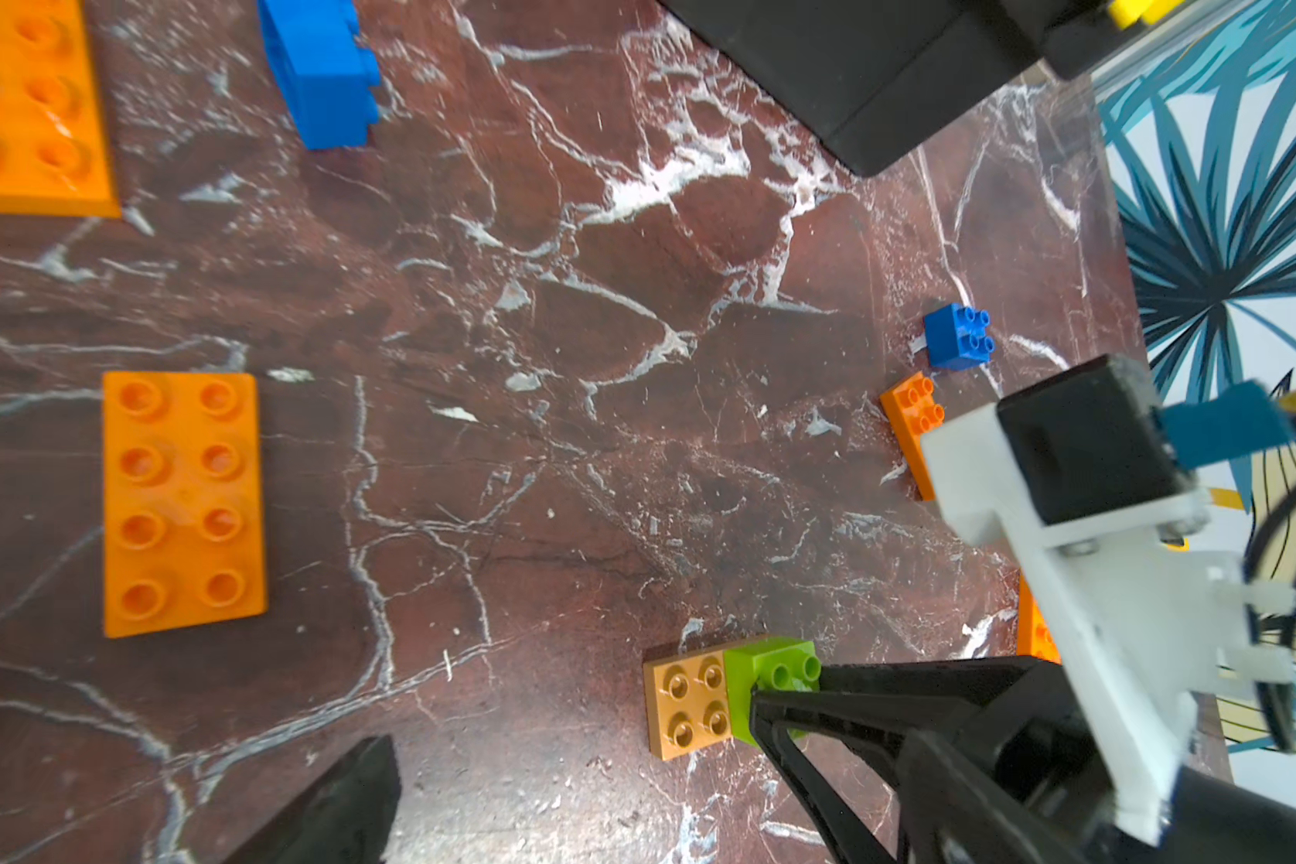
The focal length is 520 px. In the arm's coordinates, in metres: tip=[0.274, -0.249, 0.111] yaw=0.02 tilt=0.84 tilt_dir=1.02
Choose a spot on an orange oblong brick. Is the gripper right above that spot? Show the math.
Orange oblong brick: at (181, 462)
Where the gripper would land: (499, 675)
Error right in the picture ≈ -0.090 m
Error up in the picture ≈ 0.060 m
Picture right, in the arm's axes = (cos(yaw), sin(yaw)) = (cos(0.02), sin(0.02)) = (1.000, 0.020)
Picture up, in the arm's axes = (-sin(yaw), cos(yaw)) = (-0.020, 1.000)
Move = error right * picture right + error up * picture up = -0.090 * (1.000, 0.020) + 0.060 * (-0.020, 1.000) = (-0.091, 0.058) m
Target = tip + move = (0.274, -0.249) + (-0.091, 0.058) = (0.183, -0.191) m
Length of the move = sqrt((-0.091)^2 + 0.058^2) = 0.108 m
Lined up (within 0.02 m)? 0.108 >= 0.02, so no
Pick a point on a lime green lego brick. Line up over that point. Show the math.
Lime green lego brick: at (774, 662)
Where the gripper would land: (499, 675)
Error right in the picture ≈ 0.094 m
Error up in the picture ≈ 0.001 m
Picture right, in the arm's axes = (cos(yaw), sin(yaw)) = (cos(0.02), sin(0.02)) = (1.000, 0.020)
Picture up, in the arm's axes = (-sin(yaw), cos(yaw)) = (-0.020, 1.000)
Move = error right * picture right + error up * picture up = 0.094 * (1.000, 0.020) + 0.001 * (-0.020, 1.000) = (0.094, 0.003) m
Target = tip + move = (0.274, -0.249) + (0.094, 0.003) = (0.368, -0.246) m
Length of the move = sqrt(0.094^2 + 0.003^2) = 0.094 m
Already lined up (within 0.02 m)? 0.094 >= 0.02, so no
